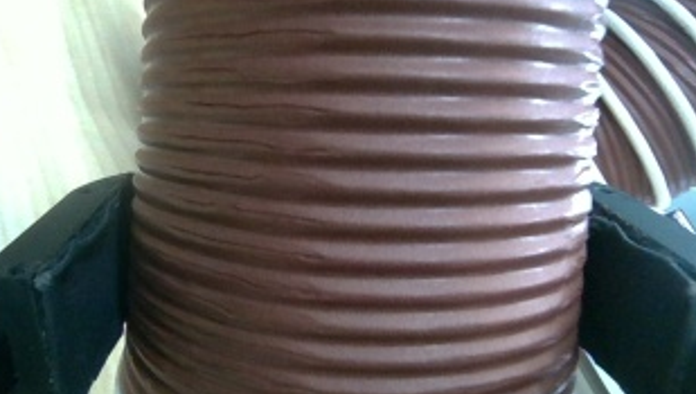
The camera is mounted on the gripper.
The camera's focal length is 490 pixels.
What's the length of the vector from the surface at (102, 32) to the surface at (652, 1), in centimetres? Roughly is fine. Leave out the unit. 22
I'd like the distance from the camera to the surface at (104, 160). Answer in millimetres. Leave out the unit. 174
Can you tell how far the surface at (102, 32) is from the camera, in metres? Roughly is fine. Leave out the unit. 0.21
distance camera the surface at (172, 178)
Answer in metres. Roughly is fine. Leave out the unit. 0.07
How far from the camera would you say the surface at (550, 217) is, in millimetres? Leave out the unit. 67
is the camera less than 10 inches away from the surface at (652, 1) Yes.
